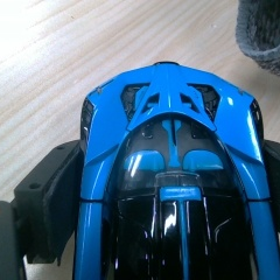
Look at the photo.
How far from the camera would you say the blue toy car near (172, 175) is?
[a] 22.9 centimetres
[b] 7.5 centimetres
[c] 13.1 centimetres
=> [b] 7.5 centimetres
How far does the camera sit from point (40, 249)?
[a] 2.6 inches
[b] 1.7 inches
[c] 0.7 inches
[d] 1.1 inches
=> [a] 2.6 inches
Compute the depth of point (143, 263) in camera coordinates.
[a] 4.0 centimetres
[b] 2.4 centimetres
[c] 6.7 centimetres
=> [c] 6.7 centimetres
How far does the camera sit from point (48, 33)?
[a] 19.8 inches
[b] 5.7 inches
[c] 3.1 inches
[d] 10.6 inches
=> [b] 5.7 inches
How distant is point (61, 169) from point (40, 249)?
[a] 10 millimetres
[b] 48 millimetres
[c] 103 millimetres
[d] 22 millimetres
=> [d] 22 millimetres
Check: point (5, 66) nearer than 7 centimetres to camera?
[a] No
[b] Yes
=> [a] No
